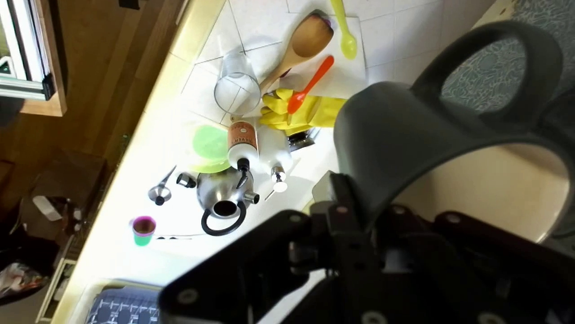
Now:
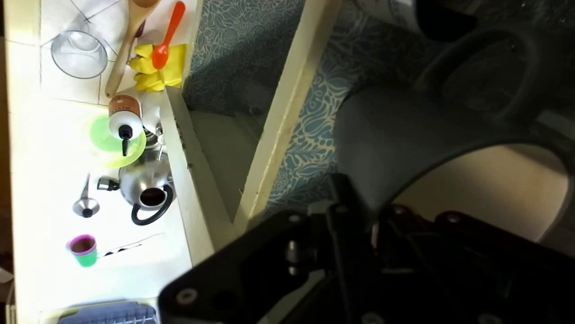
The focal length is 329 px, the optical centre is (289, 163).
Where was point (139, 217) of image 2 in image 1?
[209, 224]
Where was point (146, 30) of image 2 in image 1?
[290, 73]
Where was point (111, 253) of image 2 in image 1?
[163, 238]
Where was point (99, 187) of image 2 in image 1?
[179, 182]
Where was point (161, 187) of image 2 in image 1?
[235, 201]
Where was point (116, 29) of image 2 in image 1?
[265, 65]
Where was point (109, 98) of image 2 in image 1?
[232, 122]
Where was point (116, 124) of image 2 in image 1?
[236, 155]
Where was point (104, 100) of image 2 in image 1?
[227, 121]
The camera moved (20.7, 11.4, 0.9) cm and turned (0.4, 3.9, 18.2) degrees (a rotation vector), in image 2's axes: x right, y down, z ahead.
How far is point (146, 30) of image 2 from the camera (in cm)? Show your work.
Same point in image 1: (290, 73)
Lens distortion: small
Without the rotation = (290, 73) rotated by (-0.4, -3.9, -18.2) degrees = (240, 83)
Shift in x = 240 - 146 = 94 px
Pixels from centre = 240 - 289 = -49 px
Depth = (focal length · move right - pixels from centre · move ahead) / shift = (329 · 20.7 - (-49) · 0.9) / 94 = (6810.3 - (-44.1)) / 94 = 6854.4 / 94 = 72.9 cm
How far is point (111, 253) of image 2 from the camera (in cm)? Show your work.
Same point in image 1: (163, 238)
Lens distortion: small
Without the rotation = (163, 238) rotated by (-0.4, -3.9, -18.2) degrees = (168, 283)
Shift in x = 168 - 111 = 57 px
Pixels from centre = 168 - 289 = -121 px
Depth = (focal length · move right - pixels from centre · move ahead) / shift = (329 · 20.7 - (-121) · 0.9) / 57 = (6810.3 - (-108.9)) / 57 = 6919.2 / 57 = 121.4 cm
